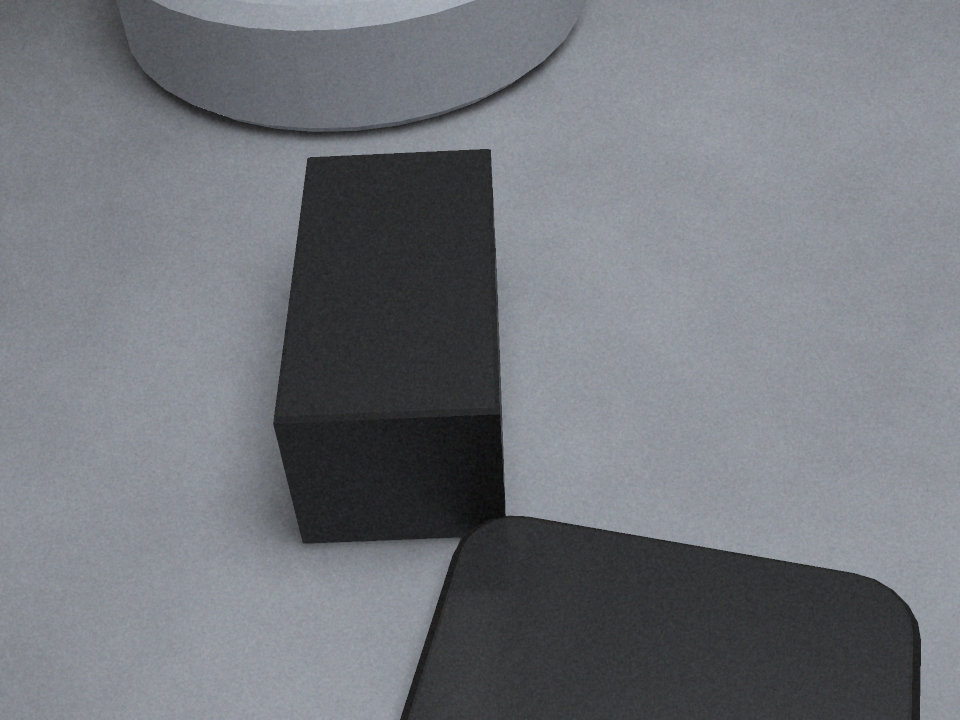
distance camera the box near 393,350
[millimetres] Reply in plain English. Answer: I'd estimate 214 mm.
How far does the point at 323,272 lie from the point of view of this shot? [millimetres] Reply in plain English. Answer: Roughly 229 mm from the viewpoint.
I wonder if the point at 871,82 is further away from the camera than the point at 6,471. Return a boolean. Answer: true
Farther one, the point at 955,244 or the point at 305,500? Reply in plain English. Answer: I'd go with the point at 955,244.
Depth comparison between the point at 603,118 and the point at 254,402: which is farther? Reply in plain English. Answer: the point at 603,118
